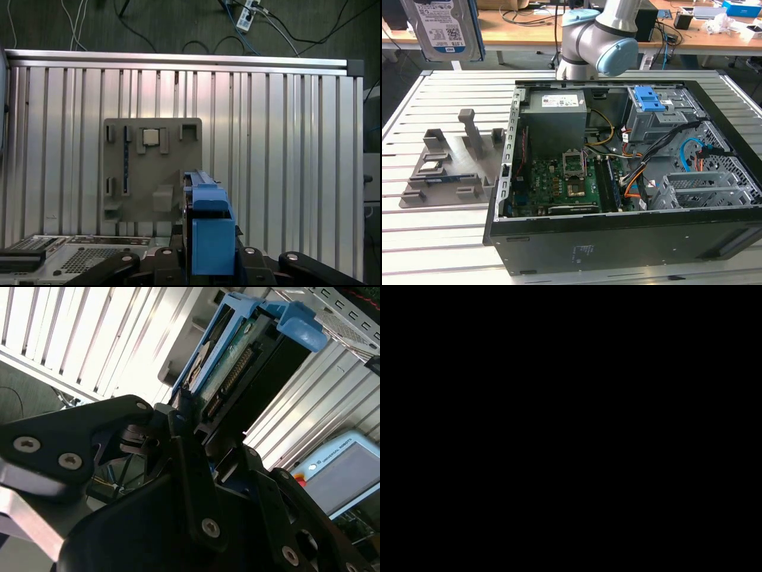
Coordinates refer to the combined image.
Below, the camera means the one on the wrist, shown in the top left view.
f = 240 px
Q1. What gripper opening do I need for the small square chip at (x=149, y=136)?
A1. Close to 32 mm.

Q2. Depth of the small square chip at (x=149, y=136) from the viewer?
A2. I'd estimate 489 mm.

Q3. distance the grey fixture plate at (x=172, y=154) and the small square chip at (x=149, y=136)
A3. Looks like 61 mm.

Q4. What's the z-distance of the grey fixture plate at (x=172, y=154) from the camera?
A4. Depth: 498 mm.

